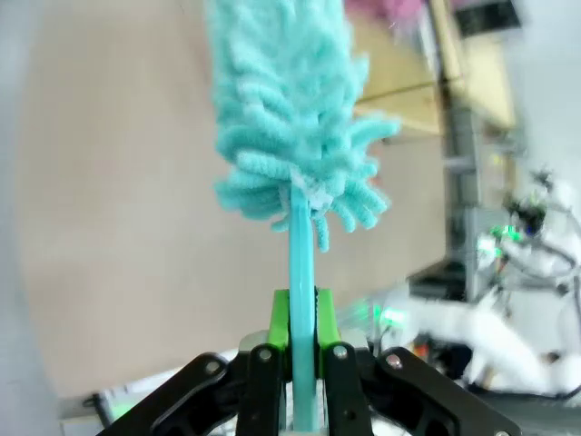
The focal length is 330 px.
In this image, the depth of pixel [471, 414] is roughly 72 mm.
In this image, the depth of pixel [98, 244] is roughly 386 mm.
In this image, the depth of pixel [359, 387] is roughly 88 mm.
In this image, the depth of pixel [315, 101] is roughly 131 mm.
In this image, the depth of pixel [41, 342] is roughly 322 mm.
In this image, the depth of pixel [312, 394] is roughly 110 mm.
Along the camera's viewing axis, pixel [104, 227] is 393 mm out.
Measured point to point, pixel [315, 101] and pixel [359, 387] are 110 mm apart.
